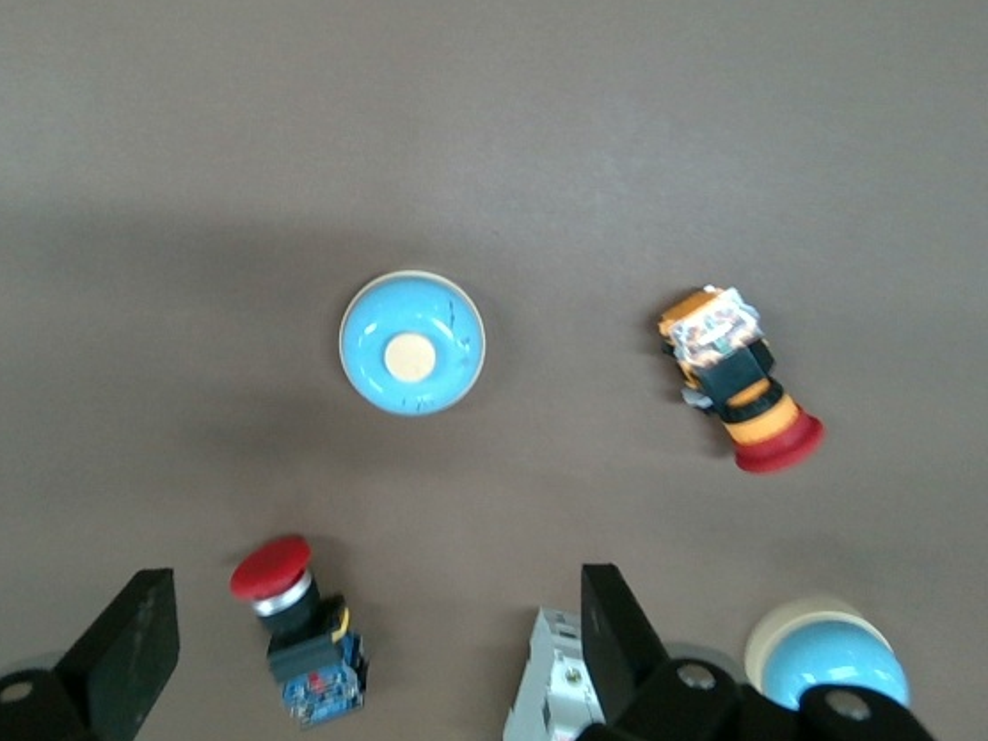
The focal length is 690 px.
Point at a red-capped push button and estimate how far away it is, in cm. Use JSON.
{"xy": [274, 565], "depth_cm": 30.6}
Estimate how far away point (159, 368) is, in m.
0.315
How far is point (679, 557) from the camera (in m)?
0.323
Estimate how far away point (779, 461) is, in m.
0.281
